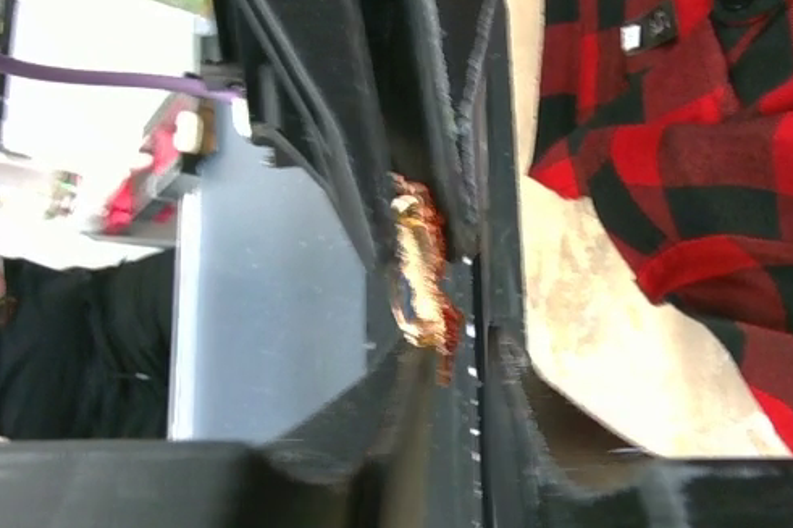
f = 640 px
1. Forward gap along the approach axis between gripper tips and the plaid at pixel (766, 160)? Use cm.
6.5 cm in the pointing direction.
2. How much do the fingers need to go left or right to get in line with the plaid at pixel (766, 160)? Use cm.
For the plaid at pixel (766, 160): 9.4 cm to the right.
